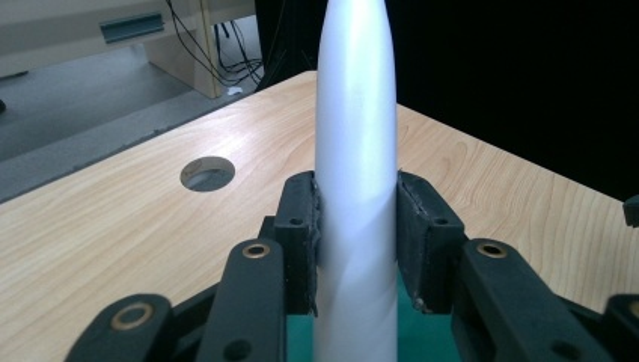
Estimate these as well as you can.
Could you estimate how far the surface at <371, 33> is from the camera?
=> 3.6 inches
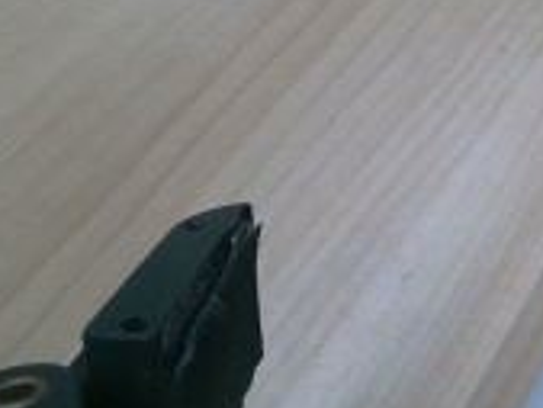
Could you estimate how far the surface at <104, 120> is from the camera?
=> 8.3 inches
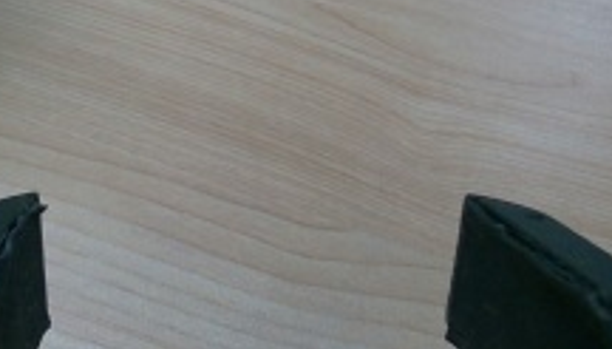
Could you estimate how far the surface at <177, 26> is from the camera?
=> 8.6 inches
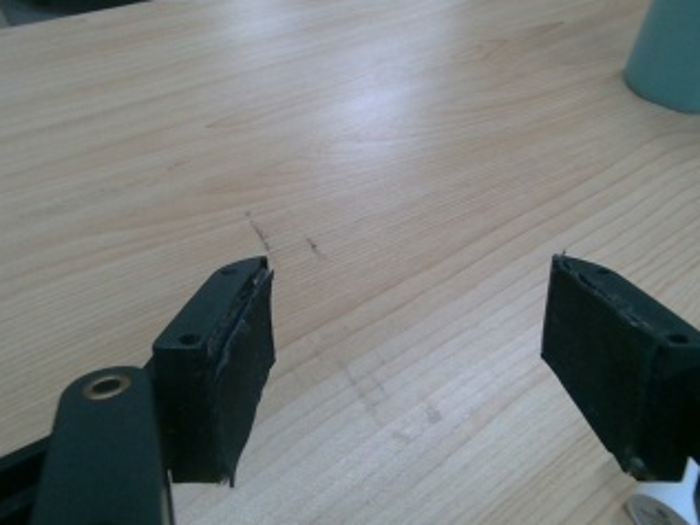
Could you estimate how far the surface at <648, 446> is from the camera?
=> 2.8 inches
